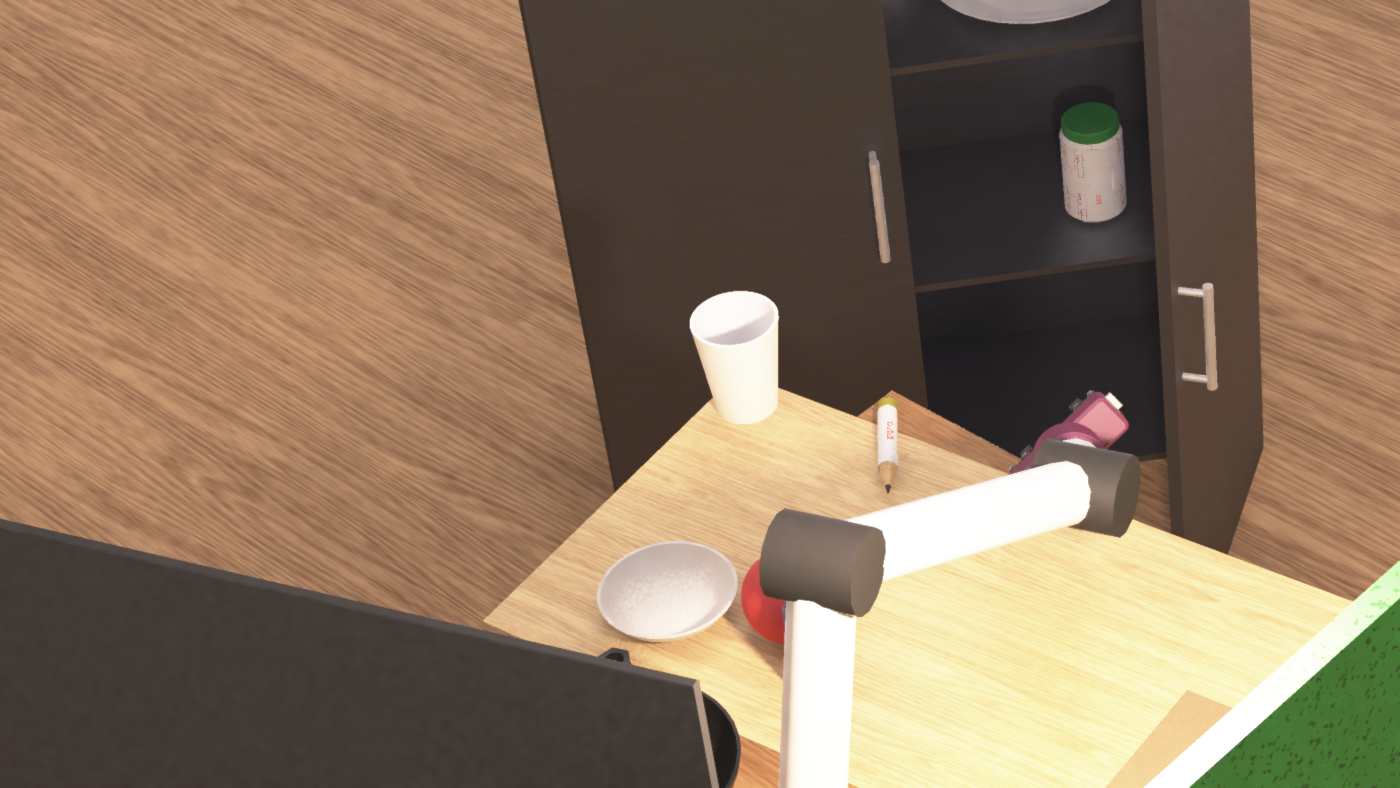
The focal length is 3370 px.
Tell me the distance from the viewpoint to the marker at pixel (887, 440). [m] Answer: 2.94 metres.
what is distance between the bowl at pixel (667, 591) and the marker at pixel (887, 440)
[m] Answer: 0.25 metres.
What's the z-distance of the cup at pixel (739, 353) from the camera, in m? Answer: 2.94 metres.
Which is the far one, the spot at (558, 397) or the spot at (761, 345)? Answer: The spot at (558, 397).
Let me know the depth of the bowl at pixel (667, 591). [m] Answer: 2.85 metres.
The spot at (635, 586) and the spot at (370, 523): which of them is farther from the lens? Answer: The spot at (370, 523).
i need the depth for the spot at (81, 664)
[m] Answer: 2.27 metres.
